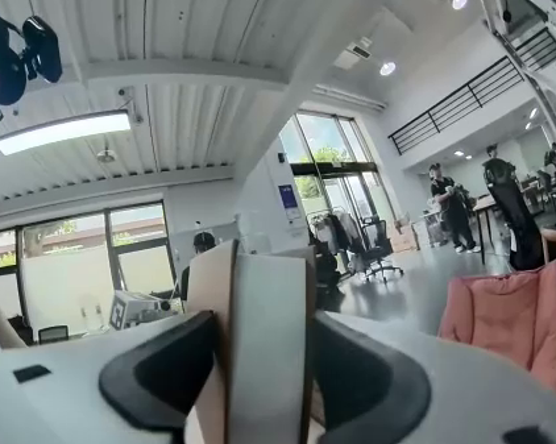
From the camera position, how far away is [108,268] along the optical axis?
2.37 m

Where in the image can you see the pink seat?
[507,312]

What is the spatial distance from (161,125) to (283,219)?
247.1 cm

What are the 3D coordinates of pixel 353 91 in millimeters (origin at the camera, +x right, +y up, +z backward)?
(2430, 4013, -5381)

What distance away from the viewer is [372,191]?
5585mm

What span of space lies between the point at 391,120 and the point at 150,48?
7.43 metres

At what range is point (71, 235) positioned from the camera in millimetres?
2179

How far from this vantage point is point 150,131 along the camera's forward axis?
182.7 cm

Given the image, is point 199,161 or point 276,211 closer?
point 199,161

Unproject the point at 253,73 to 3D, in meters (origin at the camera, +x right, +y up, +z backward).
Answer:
(-0.189, 1.298, -1.476)

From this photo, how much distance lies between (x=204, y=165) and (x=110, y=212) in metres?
1.75

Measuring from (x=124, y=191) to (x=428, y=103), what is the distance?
7958 millimetres

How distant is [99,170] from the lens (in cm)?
205.8

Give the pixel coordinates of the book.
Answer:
(264,373)

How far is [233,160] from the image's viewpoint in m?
3.15

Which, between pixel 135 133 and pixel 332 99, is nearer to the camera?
pixel 135 133

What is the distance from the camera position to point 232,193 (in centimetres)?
330.4

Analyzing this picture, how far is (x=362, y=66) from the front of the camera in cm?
470.2
